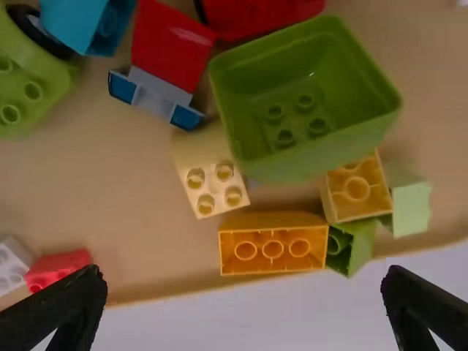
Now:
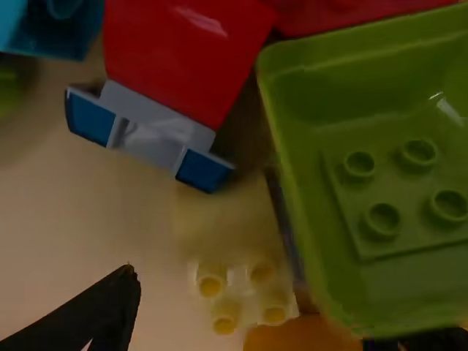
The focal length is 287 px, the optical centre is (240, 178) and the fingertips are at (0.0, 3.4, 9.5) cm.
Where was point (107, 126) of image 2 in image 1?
[132, 92]
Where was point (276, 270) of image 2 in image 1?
[232, 173]
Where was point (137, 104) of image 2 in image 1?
[148, 79]
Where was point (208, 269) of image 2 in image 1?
[193, 174]
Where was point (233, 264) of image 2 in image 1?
[207, 170]
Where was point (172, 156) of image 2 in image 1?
[168, 108]
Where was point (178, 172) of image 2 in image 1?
[172, 119]
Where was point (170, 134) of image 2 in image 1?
[167, 96]
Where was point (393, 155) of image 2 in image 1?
[292, 104]
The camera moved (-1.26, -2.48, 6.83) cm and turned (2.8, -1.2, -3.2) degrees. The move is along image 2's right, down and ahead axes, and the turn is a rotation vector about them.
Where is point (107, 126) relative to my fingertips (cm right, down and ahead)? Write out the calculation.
Same point in image 1: (132, 92)
Lens distortion: small
With the camera's turn undone = (132, 92) rotated by (-2.8, 1.2, 3.2) degrees = (145, 102)
Shift in x = 145 - 107 = 38 px
Pixels from centre = 145 - 240 = -95 px
Depth = (focal length * move right - pixels from centre * move ahead) / shift = (287 * (-1.26) - (-95) * 6.83) / 38 = (-361.62 - (-648.85)) / 38 = 287.23 / 38 = 7.6 cm
Right of the camera = (x - centre x) * depth / focal length = (107 - 240) * 7.6 / 287 = -3.5 cm
Down from the camera = (y - centre y) * depth / focal length = (126 - 178) * 7.6 / 287 = -1.4 cm
Offset = (right, down, depth) - fingertips = (-3.5, -1.4, 7.6) - (0.0, 3.4, 9.5) = (-3.5, -4.8, -1.9) cm
Would closing now pinch that exact spot? no
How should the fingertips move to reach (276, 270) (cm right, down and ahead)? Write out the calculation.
Same point in image 1: (232, 173)
Lens distortion: small
With the camera's turn undone = (232, 173) rotated by (-2.8, 1.2, 3.2) degrees = (238, 187)
Shift in y = 187 - 270 = -83 px
Pixels from centre = 187 - 178 = 9 px
Depth = (focal length * move down - pixels from centre * move ahead) / shift = (287 * (-2.48) - 9 * 6.83) / (-83) = (-711.76 - 61.47) / (-83) = -773.23 / (-83) = 9.3 cm
Right of the camera = (x - centre x) * depth / focal length = (276 - 240) * 9.3 / 287 = 1.2 cm
Down from the camera = (y - centre y) * depth / focal length = (270 - 178) * 9.3 / 287 = 3.0 cm
Offset = (right, down, depth) - fingertips = (1.2, 3.0, 9.3) - (0.0, 3.4, 9.5) = (1.2, -0.4, -0.2) cm
Would closing now pinch that exact spot? yes
